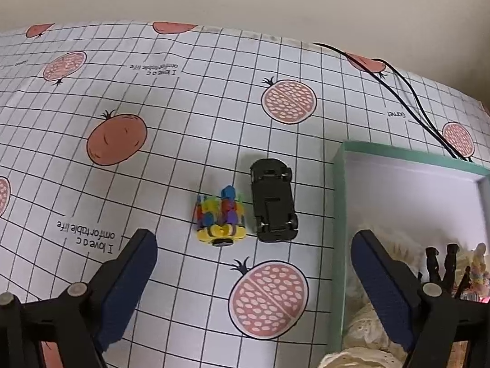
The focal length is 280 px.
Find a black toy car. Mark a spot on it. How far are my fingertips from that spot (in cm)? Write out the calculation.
Where the fingertips would meet: pixel (251, 231), depth: about 13.1 cm
Black toy car: pixel (277, 222), depth: about 21.3 cm
Forward = object depth - fingertip depth = 21.3 - 13.1 = 8.2 cm
Right of the fingertips: about 2.0 cm
Down from the fingertips: about 1.5 cm
Total distance = sqrt(forward^2 + right^2 + down^2) = sqrt(8.2^2 + 2.0^2 + 1.5^2) = 8.6 cm
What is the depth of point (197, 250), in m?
0.221
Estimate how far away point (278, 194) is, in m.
0.228
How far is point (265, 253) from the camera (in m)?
0.226
